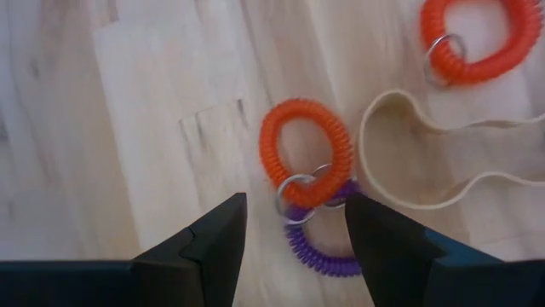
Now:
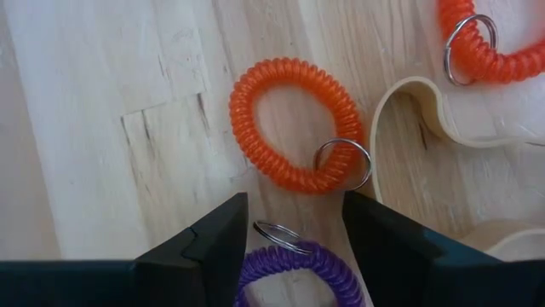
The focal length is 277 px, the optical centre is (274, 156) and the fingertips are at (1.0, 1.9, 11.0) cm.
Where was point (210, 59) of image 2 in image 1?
[248, 73]
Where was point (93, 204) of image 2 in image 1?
[160, 187]
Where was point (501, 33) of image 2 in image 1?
[471, 45]
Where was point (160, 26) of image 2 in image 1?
[209, 50]
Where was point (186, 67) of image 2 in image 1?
[230, 80]
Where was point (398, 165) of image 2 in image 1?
[394, 148]
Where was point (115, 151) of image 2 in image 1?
[176, 145]
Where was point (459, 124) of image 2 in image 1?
[440, 116]
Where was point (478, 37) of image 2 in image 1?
[449, 51]
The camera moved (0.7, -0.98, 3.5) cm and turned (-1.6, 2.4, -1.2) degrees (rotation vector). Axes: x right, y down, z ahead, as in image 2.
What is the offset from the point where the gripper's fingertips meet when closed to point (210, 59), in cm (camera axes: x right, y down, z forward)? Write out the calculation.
Same point in image 1: (248, 73)
Lens distortion: small
Corrected for the turn = (248, 73) rotated by (1.6, -2.4, 1.2) degrees = (238, 63)
Parallax in x = 238 − 210 = 28 px
Pixels from centre = 238 − 274 = -36 px
Depth = (focal length × move right − pixels from centre × move ahead) ÷ parallax = (277 × 0.7 − (-36) × 3.5) ÷ 28 = (193.9 − (-126)) ÷ 28 = 319.9 ÷ 28 = 11.4 cm
Right of the camera = (x − centre x) × depth ÷ focal length = (210 − 274) × 11.4 ÷ 277 = -2.6 cm
Down from the camera = (y − centre y) × depth ÷ focal length = (59 − 156) × 11.4 ÷ 277 = -4.0 cm
From the fingertips = (right, down, depth) − fingertips = (-2.6, -4.0, 11.4) − (1.0, 1.9, 11.0) = (-3.6, -5.9, 0.4) cm
Between the fingers? no
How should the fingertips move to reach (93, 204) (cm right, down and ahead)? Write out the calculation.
Same point in image 1: (160, 187)
Lens distortion: small
Corrected for the turn = (160, 187) rotated by (1.6, -2.4, 1.2) degrees = (146, 177)
Parallax in x = 146 − 93 = 53 px
Pixels from centre = 146 − 274 = -128 px
Depth = (focal length × move right − pixels from centre × move ahead) ÷ parallax = (277 × 0.7 − (-128) × 3.5) ÷ 53 = (193.9 − (-448)) ÷ 53 = 641.9 ÷ 53 = 12.1 cm
Right of the camera = (x − centre x) × depth ÷ focal length = (93 − 274) × 12.1 ÷ 277 = -7.9 cm
Down from the camera = (y − centre y) × depth ÷ focal length = (204 − 156) × 12.1 ÷ 277 = 2.1 cm
From the fingertips = (right, down, depth) − fingertips = (-7.9, 2.1, 12.1) − (1.0, 1.9, 11.0) = (-8.9, 0.2, 1.1) cm
Between the fingers? no
